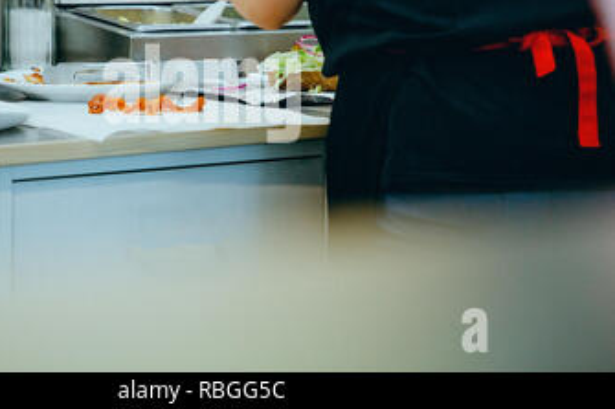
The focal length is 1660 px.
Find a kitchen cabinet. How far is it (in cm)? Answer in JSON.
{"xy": [156, 217], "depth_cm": 213.8}
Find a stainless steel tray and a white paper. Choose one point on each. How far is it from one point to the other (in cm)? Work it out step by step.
Stainless steel tray: at (175, 19), depth ≈ 289.3 cm
White paper: at (160, 123), depth ≈ 213.2 cm
Offset across the image ≈ 17.9 cm
Depth offset = 289.3 - 213.2 = 76.1 cm
Straight-line distance = √(offset across the image² + depth offset²) = √(17.9² + 76.1²) = 78.2 cm
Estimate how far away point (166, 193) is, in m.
2.14
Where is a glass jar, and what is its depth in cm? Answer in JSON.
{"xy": [28, 21], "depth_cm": 261.4}
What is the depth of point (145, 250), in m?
2.14
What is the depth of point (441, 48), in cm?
177.5
